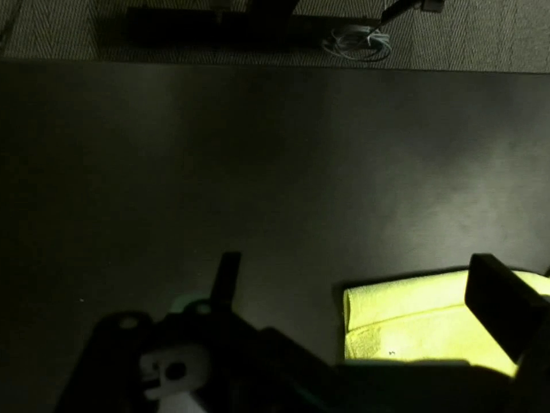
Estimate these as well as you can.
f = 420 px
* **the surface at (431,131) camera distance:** 428 millimeters.
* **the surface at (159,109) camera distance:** 392 millimeters.
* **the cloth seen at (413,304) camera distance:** 446 millimeters.
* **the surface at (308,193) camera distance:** 422 millimeters.
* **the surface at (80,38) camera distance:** 1087 millimeters.
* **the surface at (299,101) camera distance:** 406 millimeters.
